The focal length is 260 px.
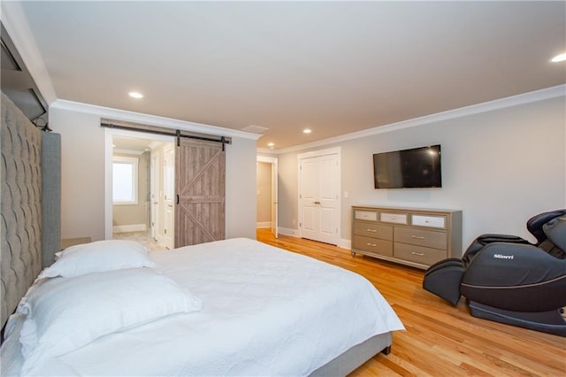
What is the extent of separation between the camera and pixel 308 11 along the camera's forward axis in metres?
1.66

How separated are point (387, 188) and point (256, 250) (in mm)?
2998

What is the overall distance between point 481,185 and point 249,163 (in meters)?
3.80

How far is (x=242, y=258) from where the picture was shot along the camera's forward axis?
2279mm

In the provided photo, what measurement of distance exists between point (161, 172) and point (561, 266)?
240 inches

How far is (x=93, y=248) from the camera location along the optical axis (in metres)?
1.82

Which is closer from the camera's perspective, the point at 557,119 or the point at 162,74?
the point at 162,74

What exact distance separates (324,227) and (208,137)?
10.5ft

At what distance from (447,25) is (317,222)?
4730mm

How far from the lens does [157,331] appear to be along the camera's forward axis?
1120 millimetres

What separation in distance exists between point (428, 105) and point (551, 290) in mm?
2446

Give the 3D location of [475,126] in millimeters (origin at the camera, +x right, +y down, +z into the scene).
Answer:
(2754, -880, 3682)

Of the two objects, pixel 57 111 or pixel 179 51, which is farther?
pixel 57 111

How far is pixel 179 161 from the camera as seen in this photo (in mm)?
4238

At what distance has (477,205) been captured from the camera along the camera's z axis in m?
3.68

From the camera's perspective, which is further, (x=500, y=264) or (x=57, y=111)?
(x=57, y=111)

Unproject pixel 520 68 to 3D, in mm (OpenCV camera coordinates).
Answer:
(2303, -1162, 2494)

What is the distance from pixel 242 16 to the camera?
1729mm

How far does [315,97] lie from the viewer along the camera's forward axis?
3158 mm

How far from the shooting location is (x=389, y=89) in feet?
9.66

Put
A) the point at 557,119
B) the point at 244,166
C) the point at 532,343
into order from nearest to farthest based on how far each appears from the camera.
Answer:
the point at 532,343, the point at 557,119, the point at 244,166

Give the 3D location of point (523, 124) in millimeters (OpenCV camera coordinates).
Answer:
(3077, -819, 3283)

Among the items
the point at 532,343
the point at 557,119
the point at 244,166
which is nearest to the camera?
the point at 532,343
